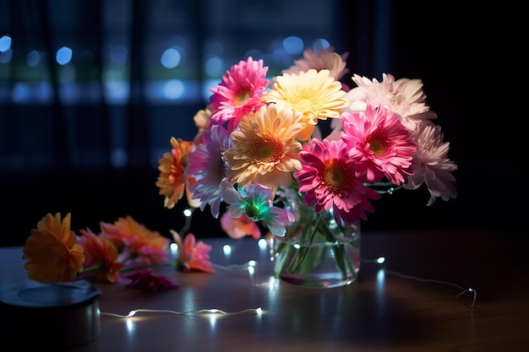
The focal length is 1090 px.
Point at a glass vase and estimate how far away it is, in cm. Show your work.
Position in the image: (315, 247)
Opposite edges: (278, 191), (350, 283)
Size in the image = √((350 - 278)² + (283 - 191)²) = 117 px
Physical size ≈ 14.3 cm
Distance from the camera = focal length · physical size / size in the image = 1090 · 14.3 / 117 = 133.2 cm
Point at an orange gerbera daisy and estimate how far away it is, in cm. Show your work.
Position in the image: (265, 148)
Opposite edges: (242, 186), (287, 108)
Size in the image = √((287 - 242)² + (186 - 108)²) = 90 px
Physical size ≈ 10.3 cm
Distance from the camera = focal length · physical size / size in the image = 1090 · 10.3 / 90 = 124.7 cm
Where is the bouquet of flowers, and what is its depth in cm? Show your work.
Position in the image: (306, 147)
Opposite edges: (159, 162), (443, 134)
Size in the image = √((443 - 159)² + (162 - 134)²) = 285 px
Physical size ≈ 33.4 cm
Distance from the camera = focal length · physical size / size in the image = 1090 · 33.4 / 285 = 127.7 cm
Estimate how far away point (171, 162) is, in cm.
135.9
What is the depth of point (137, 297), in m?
1.297
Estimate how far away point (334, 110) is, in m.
1.289
